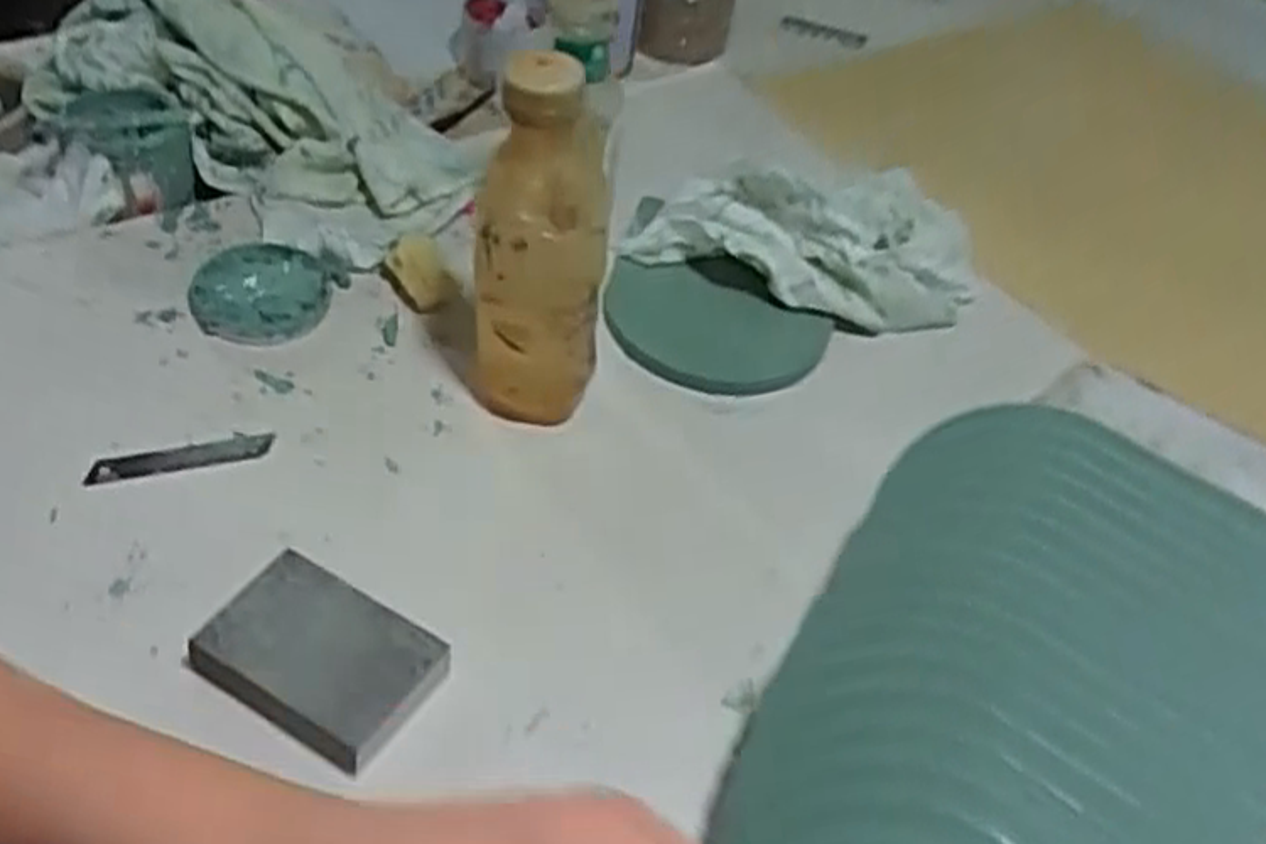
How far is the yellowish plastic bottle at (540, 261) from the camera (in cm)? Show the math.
Opposite edges: (554, 49), (535, 424)
True size ≈ 19.3 cm
Size in pixels = √((554 - 535)² + (424 - 49)²) = 375 px
Focal length ≈ 1230 px
Distance from the camera = focal length × true size / size in pixels = 1230 × 19.3 / 375 = 63.3 cm
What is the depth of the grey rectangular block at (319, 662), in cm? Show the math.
Opposite edges: (232, 599), (409, 717)
True size ≈ 9.7 cm
Size in pixels = √((409 - 232)² + (717 - 599)²) = 213 px
Distance from the camera = focal length × true size / size in pixels = 1230 × 9.7 / 213 = 56.0 cm
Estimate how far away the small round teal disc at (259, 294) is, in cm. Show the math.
Opposite edges: (187, 294), (331, 294)
True size ≈ 8.8 cm
Size in pixels = 331 - 187 = 144 px
Distance from the camera = focal length × true size / size in pixels = 1230 × 8.8 / 144 = 75.2 cm
